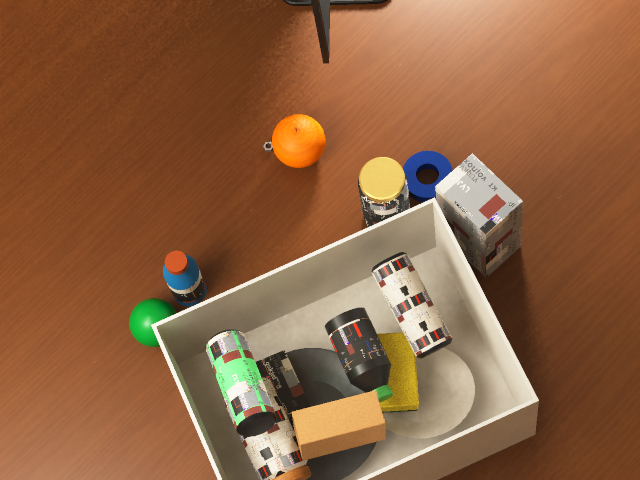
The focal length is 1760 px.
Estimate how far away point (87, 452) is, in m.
2.377
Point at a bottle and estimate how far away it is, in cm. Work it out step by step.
Location: (184, 278)
Opposite edges: (168, 285), (199, 271)
Apparent size = sqrt((199 - 168)^2 + (285 - 271)^2) = 34 px
Actual size ≈ 4.5 cm
Depth = focal length * actual size / apparent size = 1760 * 4.5 / 34 = 232.9 cm
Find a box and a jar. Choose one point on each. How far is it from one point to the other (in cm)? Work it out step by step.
Box: pixel (339, 425), depth ≈ 220.0 cm
Jar: pixel (382, 190), depth ≈ 232.8 cm
Gap across the image ≈ 30.2 cm
Depth gap = 232.8 - 220.0 = 12.8 cm
Total distance = sqrt(gap across the image^2 + depth gap^2) = sqrt(30.2^2 + 12.8^2) = 32.8 cm
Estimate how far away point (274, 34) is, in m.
2.574
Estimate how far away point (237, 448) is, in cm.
235.8
